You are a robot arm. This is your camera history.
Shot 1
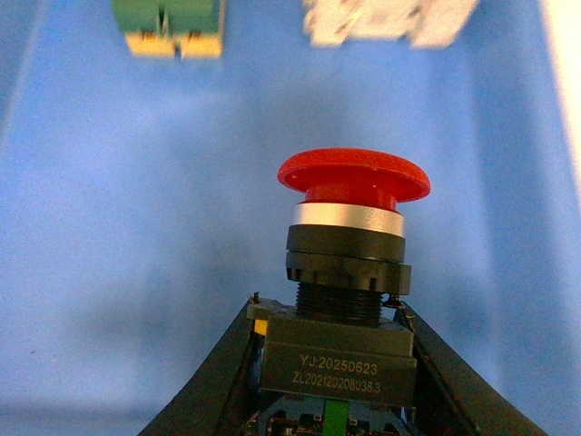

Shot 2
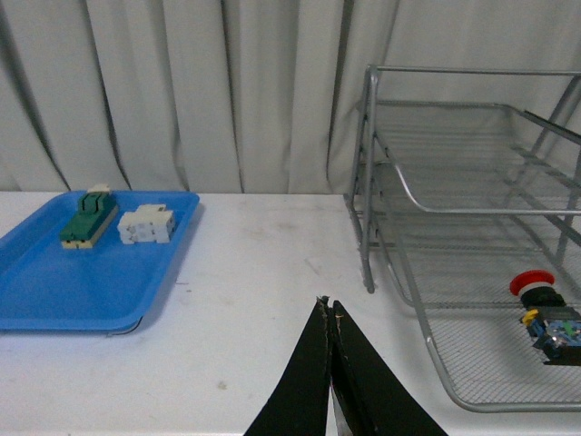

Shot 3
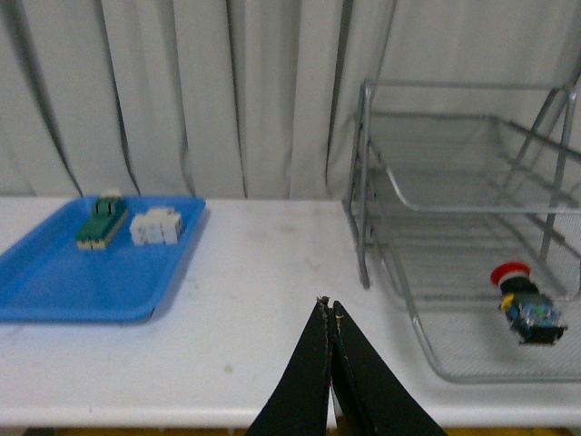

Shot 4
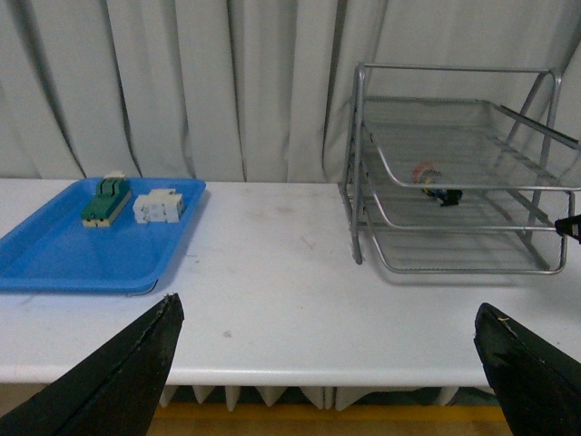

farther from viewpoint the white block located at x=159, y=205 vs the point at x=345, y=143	point at x=345, y=143
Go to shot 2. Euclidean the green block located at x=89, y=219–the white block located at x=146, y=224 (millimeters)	103
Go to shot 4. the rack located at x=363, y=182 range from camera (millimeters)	550
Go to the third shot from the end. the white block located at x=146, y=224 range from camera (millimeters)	550
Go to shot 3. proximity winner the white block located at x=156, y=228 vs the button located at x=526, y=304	button
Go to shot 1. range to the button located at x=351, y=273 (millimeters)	77
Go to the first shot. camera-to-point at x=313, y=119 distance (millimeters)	177
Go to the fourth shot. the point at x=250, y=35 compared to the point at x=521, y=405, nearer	point at x=521, y=405
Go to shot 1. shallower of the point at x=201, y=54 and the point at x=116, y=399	point at x=116, y=399
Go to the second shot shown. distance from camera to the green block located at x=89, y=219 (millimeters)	572
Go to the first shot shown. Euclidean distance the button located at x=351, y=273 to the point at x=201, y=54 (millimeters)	153
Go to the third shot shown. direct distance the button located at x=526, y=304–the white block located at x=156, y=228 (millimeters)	502
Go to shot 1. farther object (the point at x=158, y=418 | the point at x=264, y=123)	point at x=264, y=123
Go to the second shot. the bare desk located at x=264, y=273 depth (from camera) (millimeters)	508
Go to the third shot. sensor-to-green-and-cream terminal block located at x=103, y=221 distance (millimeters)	606
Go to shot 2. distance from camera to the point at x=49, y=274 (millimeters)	500
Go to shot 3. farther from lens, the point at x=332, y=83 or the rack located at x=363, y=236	point at x=332, y=83
